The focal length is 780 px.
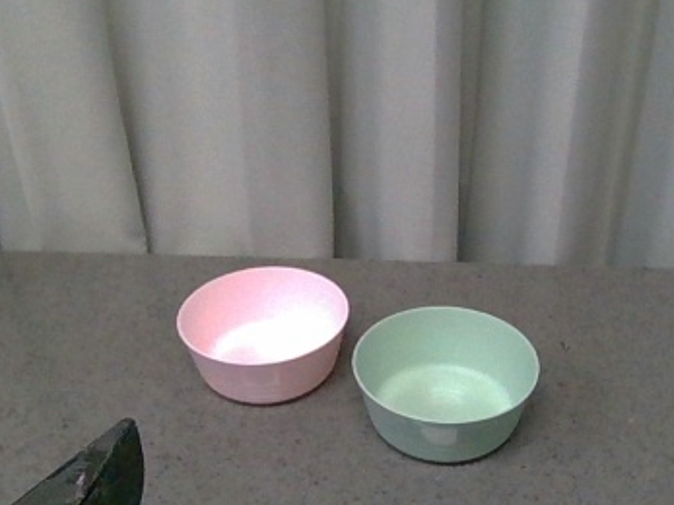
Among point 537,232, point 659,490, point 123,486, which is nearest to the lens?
point 123,486

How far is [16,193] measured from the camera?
0.718 metres

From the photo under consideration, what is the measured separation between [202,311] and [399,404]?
6.34 inches

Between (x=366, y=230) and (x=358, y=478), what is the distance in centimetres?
29.9

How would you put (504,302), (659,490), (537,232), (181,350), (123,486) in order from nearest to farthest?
(123,486)
(659,490)
(181,350)
(504,302)
(537,232)

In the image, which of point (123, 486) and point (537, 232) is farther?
point (537, 232)

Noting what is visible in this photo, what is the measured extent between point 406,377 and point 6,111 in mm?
399

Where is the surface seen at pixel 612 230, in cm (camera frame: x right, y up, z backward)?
(26.3, 2.1, -72.4)

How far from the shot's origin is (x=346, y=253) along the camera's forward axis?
2.435 feet

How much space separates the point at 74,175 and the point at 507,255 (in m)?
0.399

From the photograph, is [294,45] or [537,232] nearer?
[294,45]

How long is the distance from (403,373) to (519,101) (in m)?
0.266

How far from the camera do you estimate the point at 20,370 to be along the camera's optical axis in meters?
0.579

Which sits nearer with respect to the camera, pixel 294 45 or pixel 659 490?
pixel 659 490

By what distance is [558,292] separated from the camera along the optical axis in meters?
0.654

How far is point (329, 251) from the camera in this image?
72.8 centimetres

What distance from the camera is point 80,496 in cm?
8.3

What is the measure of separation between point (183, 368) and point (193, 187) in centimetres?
19.7

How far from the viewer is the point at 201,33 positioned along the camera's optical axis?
2.044ft

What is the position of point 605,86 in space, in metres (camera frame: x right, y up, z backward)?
(0.223, 0.138, -0.633)

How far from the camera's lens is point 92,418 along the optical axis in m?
0.528

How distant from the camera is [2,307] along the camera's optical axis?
0.652m

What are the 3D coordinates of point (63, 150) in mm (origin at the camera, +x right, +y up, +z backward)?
(-235, 88, -681)
